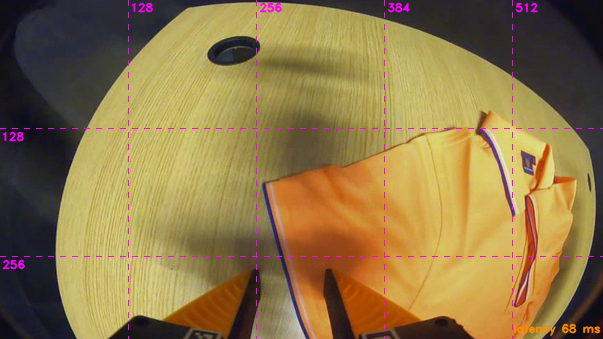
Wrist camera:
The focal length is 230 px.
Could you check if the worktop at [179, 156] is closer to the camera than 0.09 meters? No
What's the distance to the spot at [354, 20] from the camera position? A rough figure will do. Around 0.24 meters
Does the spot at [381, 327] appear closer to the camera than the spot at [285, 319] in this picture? Yes
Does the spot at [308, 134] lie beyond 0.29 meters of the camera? No
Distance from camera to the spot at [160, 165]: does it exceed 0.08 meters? Yes
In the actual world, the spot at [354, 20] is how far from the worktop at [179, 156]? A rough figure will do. Around 0.29 meters
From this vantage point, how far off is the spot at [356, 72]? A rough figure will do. Around 0.20 meters
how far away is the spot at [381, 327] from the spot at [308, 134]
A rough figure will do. Around 0.15 meters
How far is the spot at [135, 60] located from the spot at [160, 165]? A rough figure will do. Around 0.19 meters
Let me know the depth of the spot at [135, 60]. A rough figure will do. Around 0.20 meters
